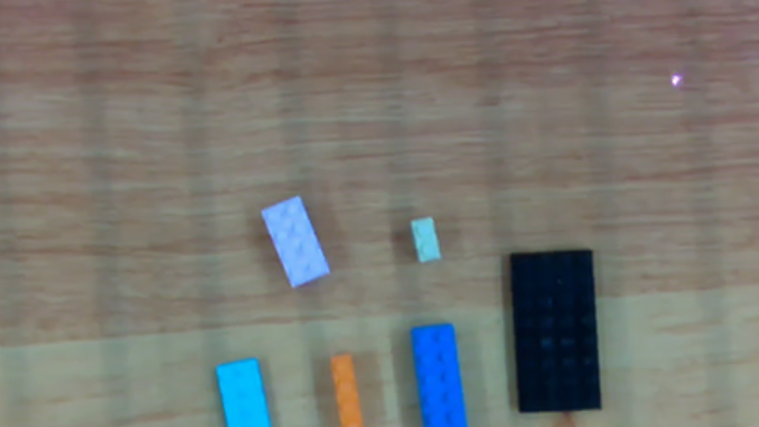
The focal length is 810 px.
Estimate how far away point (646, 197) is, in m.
0.33
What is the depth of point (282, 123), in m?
0.33
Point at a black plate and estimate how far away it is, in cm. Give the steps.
Pixel: (552, 328)
Opposite edges: (550, 251), (560, 411)
Apparent size = sqrt((560 - 550)^2 + (411 - 251)^2) = 160 px
Actual size: about 6.3 cm
Distance = focal length * actual size / apparent size = 810 * 6.3 / 160 = 31.9 cm
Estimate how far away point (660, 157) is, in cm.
32.5
